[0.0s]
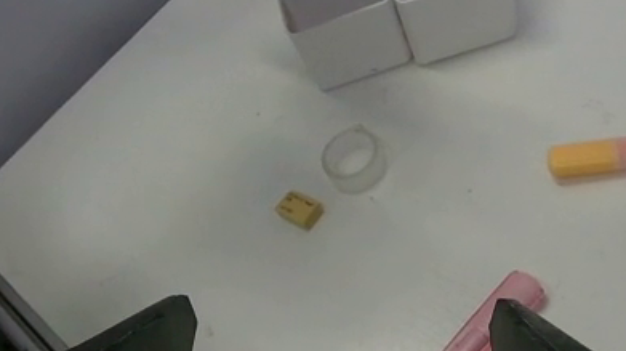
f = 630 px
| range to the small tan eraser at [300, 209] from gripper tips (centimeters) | 35.5 |
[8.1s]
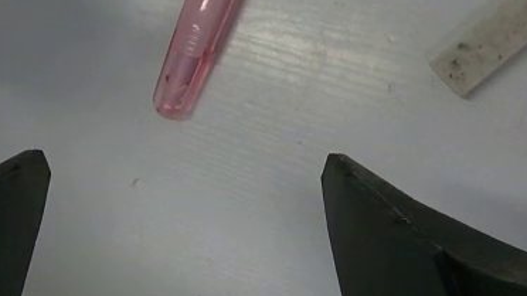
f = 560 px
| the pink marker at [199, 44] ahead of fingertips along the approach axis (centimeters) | 12.9 |
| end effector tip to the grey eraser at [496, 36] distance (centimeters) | 16.6 |
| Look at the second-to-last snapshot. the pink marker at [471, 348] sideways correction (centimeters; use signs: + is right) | 7.3 |
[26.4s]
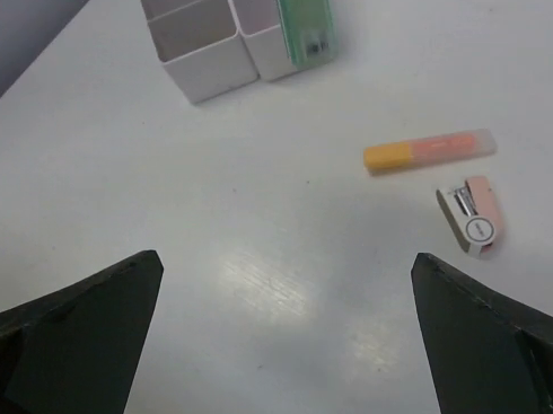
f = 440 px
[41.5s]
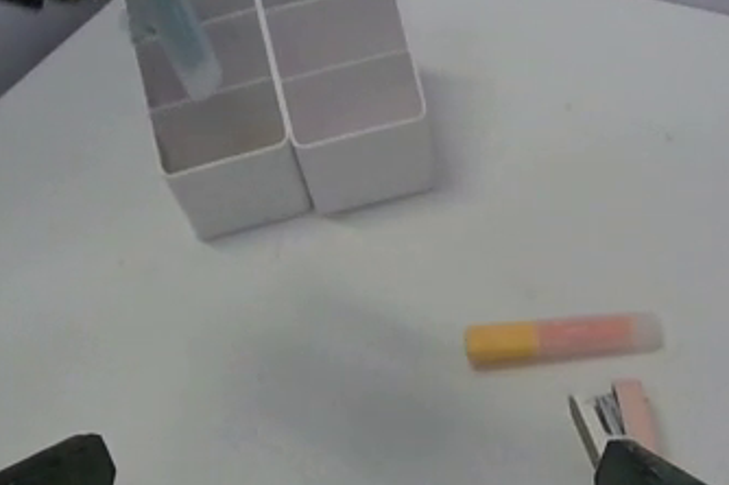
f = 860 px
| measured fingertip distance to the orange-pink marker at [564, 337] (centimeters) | 39.6 |
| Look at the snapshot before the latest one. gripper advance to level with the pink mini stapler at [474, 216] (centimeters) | 14.7 |
